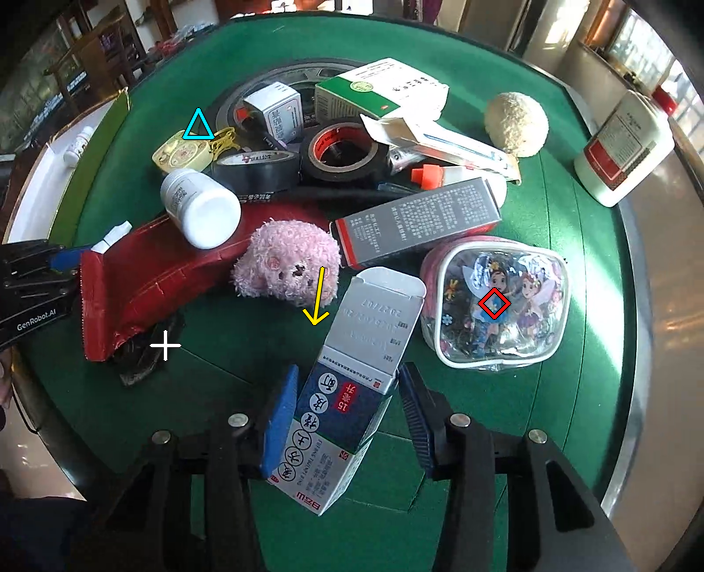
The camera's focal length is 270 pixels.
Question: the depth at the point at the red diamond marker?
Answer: Approximately 13.5 cm.

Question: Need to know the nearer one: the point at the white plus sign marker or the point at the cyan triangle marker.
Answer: The point at the white plus sign marker.

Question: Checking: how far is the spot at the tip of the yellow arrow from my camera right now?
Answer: Approximately 16.9 cm.

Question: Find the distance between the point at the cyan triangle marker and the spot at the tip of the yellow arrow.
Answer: Approximately 27.3 cm.

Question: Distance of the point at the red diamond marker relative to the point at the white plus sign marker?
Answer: Approximately 21.4 cm.

